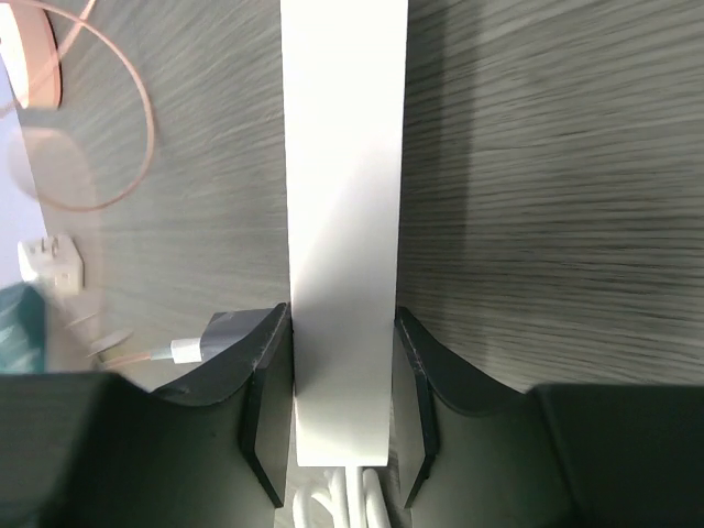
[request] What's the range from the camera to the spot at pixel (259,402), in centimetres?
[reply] 8.3 centimetres
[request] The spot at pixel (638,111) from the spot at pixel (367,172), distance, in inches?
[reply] 2.6 inches
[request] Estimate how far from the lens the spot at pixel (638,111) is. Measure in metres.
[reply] 0.102 metres
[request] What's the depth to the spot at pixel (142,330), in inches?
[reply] 16.4 inches
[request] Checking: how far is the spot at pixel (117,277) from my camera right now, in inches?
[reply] 17.3 inches
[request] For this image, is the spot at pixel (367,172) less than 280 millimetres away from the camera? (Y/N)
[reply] Y
